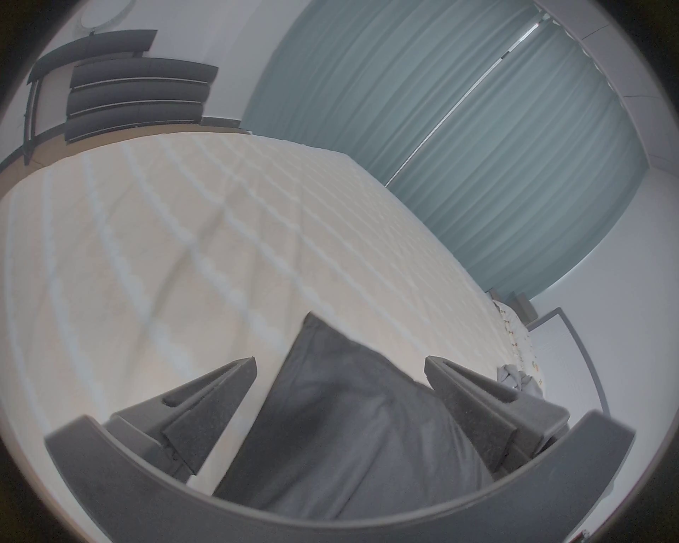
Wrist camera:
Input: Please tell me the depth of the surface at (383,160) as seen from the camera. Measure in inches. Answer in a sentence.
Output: From the lens, the surface at (383,160) is about 50.7 inches away.
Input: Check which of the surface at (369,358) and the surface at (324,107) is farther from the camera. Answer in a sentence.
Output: Comparing the surface at (369,358) with the surface at (324,107), the object at greater depth is the surface at (324,107).
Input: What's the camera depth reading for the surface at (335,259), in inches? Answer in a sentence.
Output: The camera depth at the surface at (335,259) is 12.4 inches.
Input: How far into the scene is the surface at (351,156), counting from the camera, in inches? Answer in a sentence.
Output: The estimated depth of the surface at (351,156) from the camera is 54.0 inches.
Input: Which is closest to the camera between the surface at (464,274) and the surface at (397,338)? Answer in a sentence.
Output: For the surface at (464,274) versus the surface at (397,338), closer to the camera is the surface at (397,338).
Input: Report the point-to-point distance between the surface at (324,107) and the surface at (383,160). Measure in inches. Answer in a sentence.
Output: The 3D distance between the surface at (324,107) and the surface at (383,160) comes to 27.5 inches.
